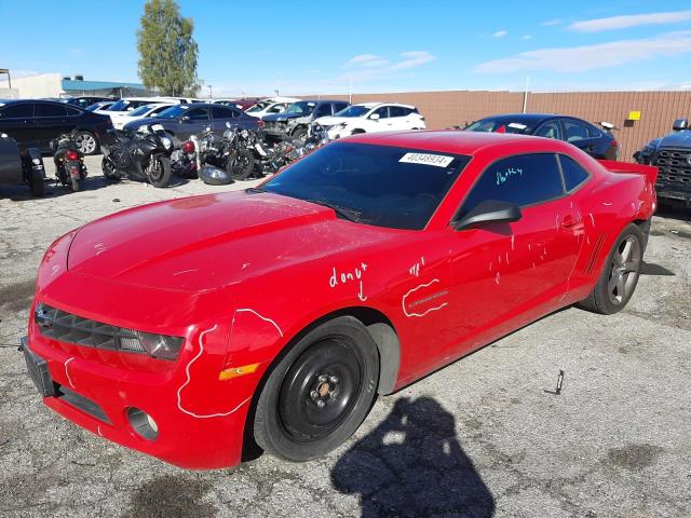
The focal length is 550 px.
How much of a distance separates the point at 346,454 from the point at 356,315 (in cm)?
71

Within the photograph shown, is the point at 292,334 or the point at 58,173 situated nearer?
the point at 292,334

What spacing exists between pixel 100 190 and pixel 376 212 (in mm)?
8955

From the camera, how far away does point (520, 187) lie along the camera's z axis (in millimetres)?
3615

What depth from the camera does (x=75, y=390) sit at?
2.38 meters

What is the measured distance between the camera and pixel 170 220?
3.17 m

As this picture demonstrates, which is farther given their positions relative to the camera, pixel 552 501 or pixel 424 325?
pixel 424 325

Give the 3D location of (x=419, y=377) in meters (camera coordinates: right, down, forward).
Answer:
(0.42, 0.67, 3.08)

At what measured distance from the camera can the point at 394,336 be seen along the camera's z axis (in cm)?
283

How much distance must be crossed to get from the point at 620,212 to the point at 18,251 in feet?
20.5

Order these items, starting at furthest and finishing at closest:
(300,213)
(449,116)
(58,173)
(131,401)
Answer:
(449,116)
(58,173)
(300,213)
(131,401)

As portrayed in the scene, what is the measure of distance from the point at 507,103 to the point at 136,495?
72.6 feet

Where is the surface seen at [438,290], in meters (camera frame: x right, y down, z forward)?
(0.50, 0.17, 2.93)

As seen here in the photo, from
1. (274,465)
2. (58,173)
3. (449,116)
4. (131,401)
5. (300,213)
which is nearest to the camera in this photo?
(131,401)

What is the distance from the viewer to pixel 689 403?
3.31 metres

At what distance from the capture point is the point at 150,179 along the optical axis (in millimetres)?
11109

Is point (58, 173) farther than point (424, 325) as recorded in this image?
Yes

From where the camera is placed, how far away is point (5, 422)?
294 cm

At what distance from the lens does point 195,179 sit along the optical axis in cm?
1233

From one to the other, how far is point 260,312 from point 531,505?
1466mm

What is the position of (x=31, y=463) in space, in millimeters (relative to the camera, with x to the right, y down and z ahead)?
(-1496, 976, 2613)

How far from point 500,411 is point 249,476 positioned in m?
1.49

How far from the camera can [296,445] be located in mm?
2576
